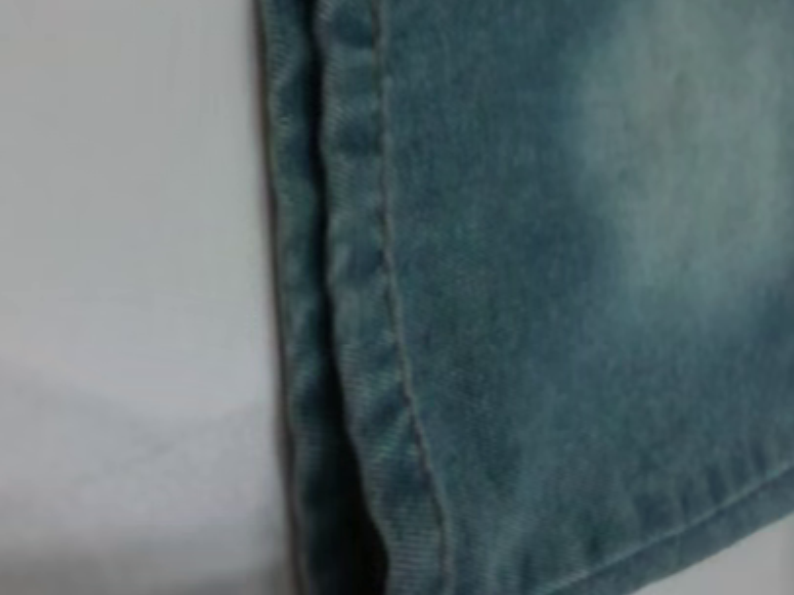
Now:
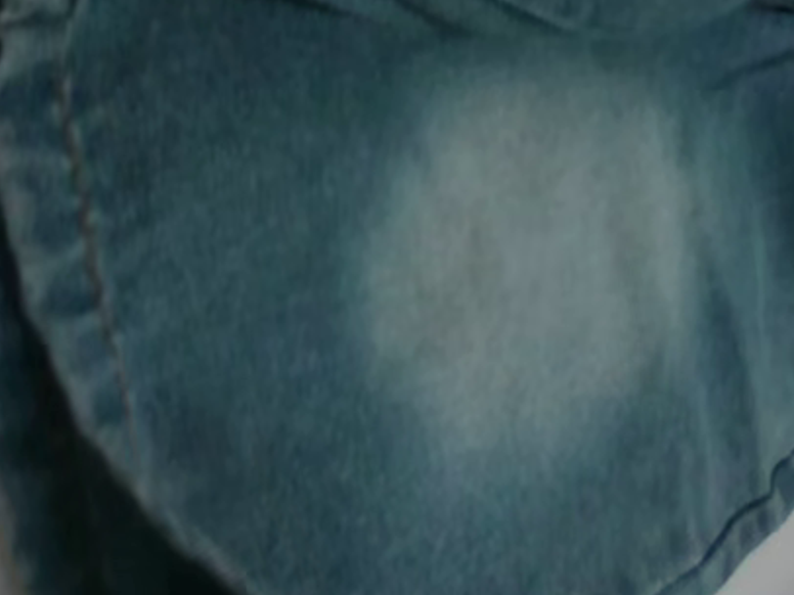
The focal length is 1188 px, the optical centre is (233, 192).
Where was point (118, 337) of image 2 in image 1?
[387, 81]
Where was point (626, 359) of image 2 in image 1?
[781, 244]
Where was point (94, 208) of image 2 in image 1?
out of view
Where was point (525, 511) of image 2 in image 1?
[684, 358]
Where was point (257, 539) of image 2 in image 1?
[475, 305]
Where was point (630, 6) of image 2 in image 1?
out of view
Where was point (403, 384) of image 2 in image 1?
[602, 204]
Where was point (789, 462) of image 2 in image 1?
out of view
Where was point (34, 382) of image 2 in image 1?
[318, 102]
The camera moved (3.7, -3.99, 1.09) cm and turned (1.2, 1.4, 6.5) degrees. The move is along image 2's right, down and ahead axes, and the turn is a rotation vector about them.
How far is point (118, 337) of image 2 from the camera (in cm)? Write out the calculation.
In image 1: (387, 81)
Lens distortion: small
Without the rotation = (387, 81) rotated by (-1.2, -1.4, -6.5) degrees = (345, 91)
Disparity in y = 91 − 337 = -246 px
Pixels from centre = 91 − 192 = -101 px
Depth = (focal length × move down − pixels from centre × move ahead) / disparity = (1188 × (-3.99) − (-101) × 1.09) / (-246) = (-4740.12 − (-110.09)) / (-246) = -4630.03 / (-246) = 18.8 cm
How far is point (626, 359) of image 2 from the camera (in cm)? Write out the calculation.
In image 1: (781, 244)
Lens distortion: small
Without the rotation = (781, 244) rotated by (-1.2, -1.4, -6.5) degrees = (750, 208)
Disparity in y = 208 − 359 = -151 px
Pixels from centre = 208 − 192 = 16 px
Depth = (focal length × move down − pixels from centre × move ahead) / disparity = (1188 × (-3.99) − 16 × 1.09) / (-151) = (-4740.12 − 17.44) / (-151) = -4757.56 / (-151) = 31.5 cm
